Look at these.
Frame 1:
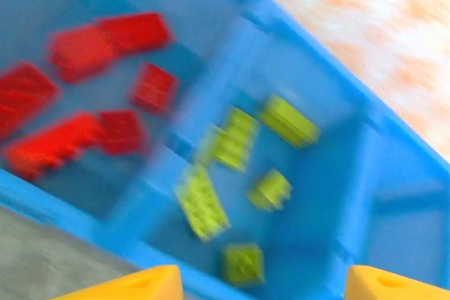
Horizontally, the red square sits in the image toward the left.
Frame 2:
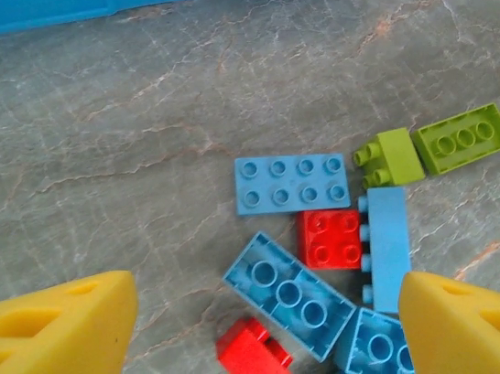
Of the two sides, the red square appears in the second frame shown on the right.
